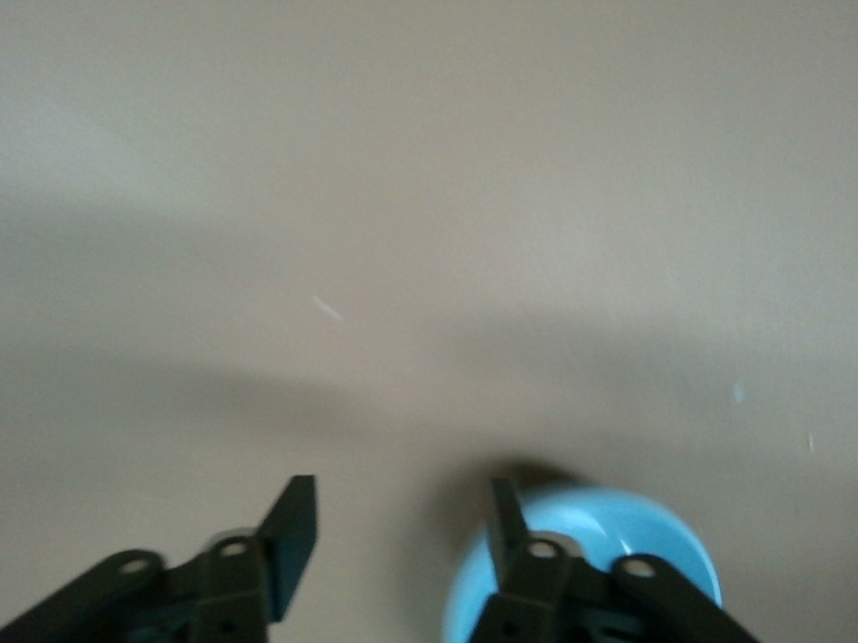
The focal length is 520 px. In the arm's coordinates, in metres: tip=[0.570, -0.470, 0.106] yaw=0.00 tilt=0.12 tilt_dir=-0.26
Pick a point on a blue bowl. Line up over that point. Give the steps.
Blue bowl: pixel (629, 529)
Going straight down, the gripper lands at: (389, 427)
Gap right in the image ≈ 0.119 m
Gap up in the image ≈ -0.054 m
Image right, in the arm's axes = (cos(yaw), sin(yaw)) = (cos(0.00), sin(0.00)) = (1.000, 0.000)
Image up, in the arm's axes = (-sin(yaw), cos(yaw)) = (0.000, 1.000)
Move = gap right · image right + gap up · image up = 0.119 · (1.000, 0.000) + (-0.054) · (0.000, 1.000) = (0.119, -0.054) m
Goal = tip + move = (0.570, -0.470) + (0.119, -0.054) = (0.689, -0.524) m
Length of the move = √(0.119² + (-0.054)²) = 0.131 m
Lined up before moving (within 0.02 m)? 0.131 ≥ 0.02, so no
